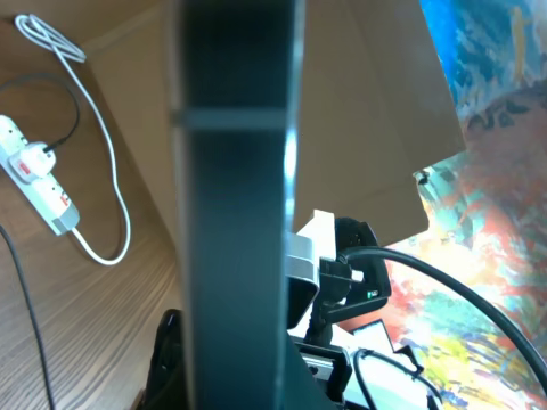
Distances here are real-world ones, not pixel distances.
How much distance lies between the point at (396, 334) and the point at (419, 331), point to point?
0.5 feet.
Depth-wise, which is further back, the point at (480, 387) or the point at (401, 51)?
The point at (480, 387).
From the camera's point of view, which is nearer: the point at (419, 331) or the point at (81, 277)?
The point at (81, 277).
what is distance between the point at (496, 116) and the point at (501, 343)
4.9 feet.
